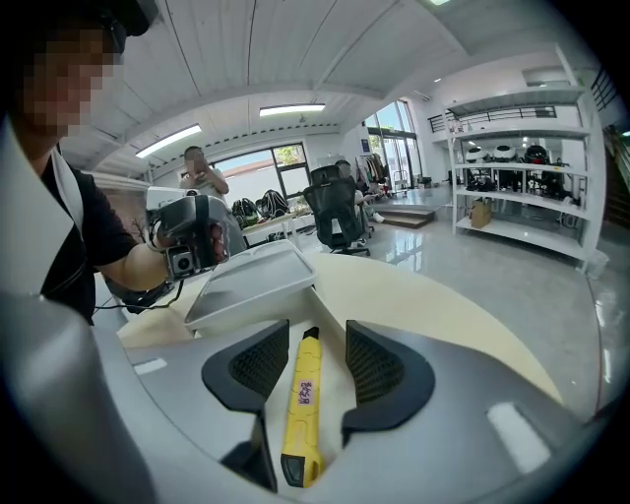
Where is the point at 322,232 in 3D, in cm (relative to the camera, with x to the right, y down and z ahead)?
(6.9, -17.6, 162.0)

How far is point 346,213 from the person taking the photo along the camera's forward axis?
150.0 cm

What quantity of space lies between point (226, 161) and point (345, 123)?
3532 mm

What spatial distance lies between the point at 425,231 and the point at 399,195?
297.2 cm

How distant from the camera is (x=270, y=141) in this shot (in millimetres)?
3434

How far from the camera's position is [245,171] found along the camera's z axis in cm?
361.1

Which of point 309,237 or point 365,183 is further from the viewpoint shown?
point 365,183

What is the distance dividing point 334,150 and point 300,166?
1196mm

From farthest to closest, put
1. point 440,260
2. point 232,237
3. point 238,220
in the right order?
point 238,220 → point 440,260 → point 232,237

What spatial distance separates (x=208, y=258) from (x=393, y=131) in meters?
7.049

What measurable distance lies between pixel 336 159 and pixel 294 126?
58.84 inches

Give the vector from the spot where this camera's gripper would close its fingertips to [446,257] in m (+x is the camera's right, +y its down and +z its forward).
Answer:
(1.598, 0.054, 1.356)

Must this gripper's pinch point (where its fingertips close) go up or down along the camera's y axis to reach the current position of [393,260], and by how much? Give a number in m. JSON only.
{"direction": "down", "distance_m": 0.099}

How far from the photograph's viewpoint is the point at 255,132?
303.5cm

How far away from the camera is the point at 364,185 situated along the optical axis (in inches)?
171.23

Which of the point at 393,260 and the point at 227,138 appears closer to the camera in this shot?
the point at 393,260

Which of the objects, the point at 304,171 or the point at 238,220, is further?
the point at 304,171

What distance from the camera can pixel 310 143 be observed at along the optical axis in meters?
3.813

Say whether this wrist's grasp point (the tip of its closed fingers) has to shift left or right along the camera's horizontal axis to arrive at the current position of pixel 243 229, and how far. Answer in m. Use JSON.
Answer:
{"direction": "left", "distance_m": 0.973}

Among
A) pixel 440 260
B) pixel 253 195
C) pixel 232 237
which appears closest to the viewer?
pixel 232 237

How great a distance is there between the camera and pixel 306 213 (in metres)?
4.509

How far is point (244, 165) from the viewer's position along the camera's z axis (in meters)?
3.559

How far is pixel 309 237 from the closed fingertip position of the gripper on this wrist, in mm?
3341

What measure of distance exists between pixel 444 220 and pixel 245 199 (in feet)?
11.633

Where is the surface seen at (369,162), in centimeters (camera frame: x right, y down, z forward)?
(170.0, -272.9, 416.7)

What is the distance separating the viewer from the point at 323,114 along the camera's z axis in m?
2.989

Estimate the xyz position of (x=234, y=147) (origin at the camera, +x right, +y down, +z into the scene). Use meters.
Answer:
(-2.098, -2.623, 3.092)
